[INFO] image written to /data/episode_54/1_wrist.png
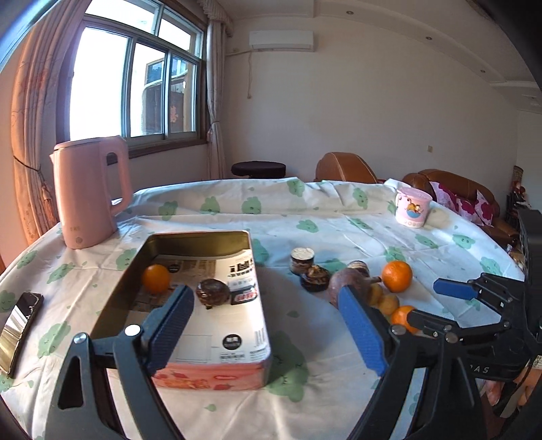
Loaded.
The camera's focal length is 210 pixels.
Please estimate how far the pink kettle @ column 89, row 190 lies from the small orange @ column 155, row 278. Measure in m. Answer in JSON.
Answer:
{"value_m": 0.264}
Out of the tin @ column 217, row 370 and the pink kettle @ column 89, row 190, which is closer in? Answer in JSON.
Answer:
{"value": "tin"}
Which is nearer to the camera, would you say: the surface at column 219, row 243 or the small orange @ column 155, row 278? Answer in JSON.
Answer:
{"value": "small orange @ column 155, row 278"}
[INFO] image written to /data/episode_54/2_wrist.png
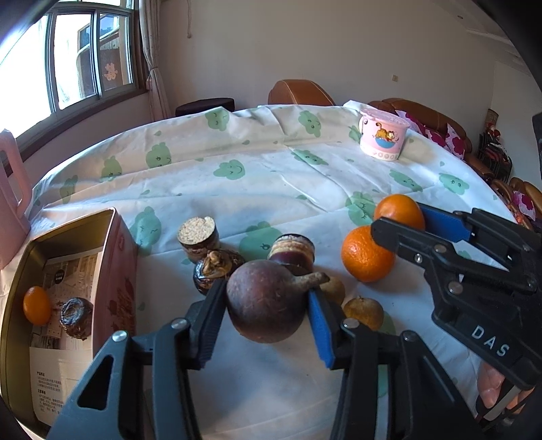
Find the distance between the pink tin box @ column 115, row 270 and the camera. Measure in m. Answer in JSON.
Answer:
{"value_m": 0.119}
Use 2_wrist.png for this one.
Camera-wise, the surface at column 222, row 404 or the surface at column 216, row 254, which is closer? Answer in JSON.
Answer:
{"value": "surface at column 222, row 404"}
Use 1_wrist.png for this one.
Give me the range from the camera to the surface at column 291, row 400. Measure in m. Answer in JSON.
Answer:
{"value_m": 0.122}
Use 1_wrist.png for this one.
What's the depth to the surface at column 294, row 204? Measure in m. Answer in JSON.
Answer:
{"value_m": 0.469}
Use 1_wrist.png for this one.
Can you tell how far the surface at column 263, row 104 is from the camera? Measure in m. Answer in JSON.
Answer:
{"value_m": 2.205}
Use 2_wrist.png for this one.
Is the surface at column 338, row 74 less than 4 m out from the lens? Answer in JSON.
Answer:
{"value": true}
